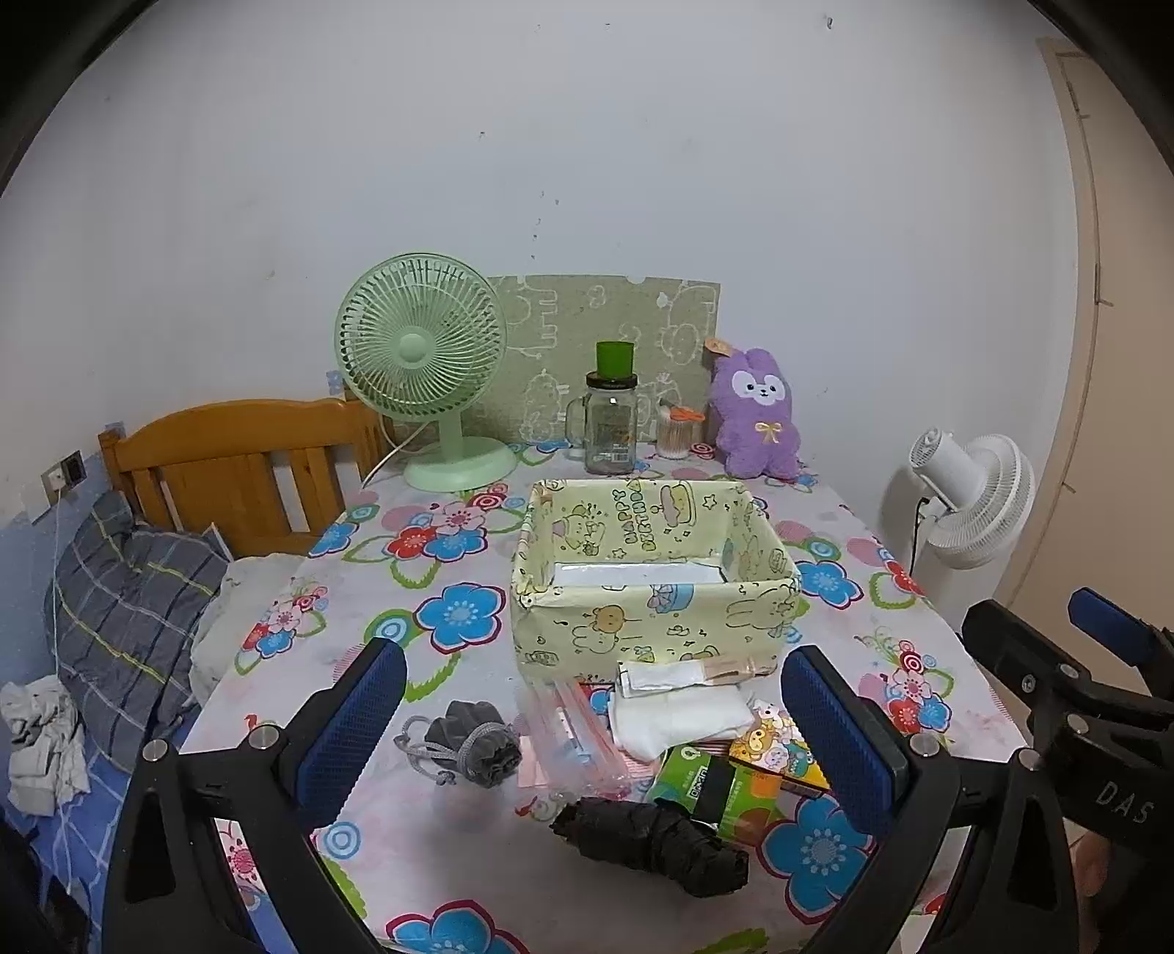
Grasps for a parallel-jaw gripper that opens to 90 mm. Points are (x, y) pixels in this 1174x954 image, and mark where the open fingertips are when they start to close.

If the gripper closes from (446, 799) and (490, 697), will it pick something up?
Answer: No

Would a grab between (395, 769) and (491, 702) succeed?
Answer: Yes

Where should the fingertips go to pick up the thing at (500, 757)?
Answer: [[415, 786], [464, 697]]

